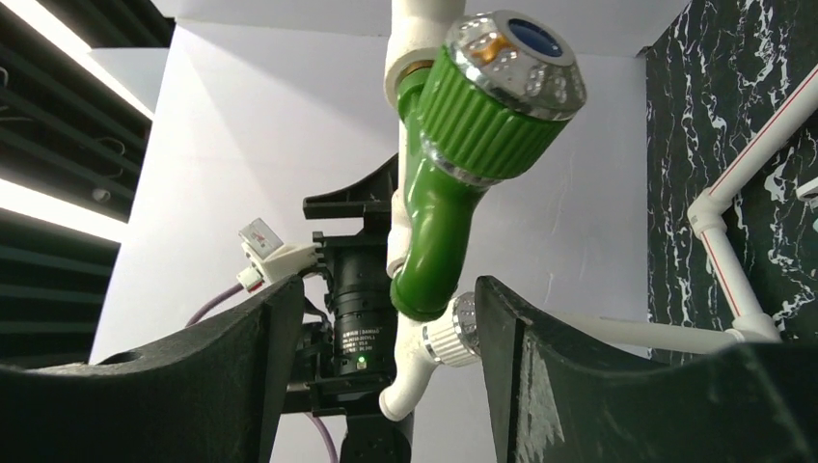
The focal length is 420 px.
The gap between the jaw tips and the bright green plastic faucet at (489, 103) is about 7.6 cm.
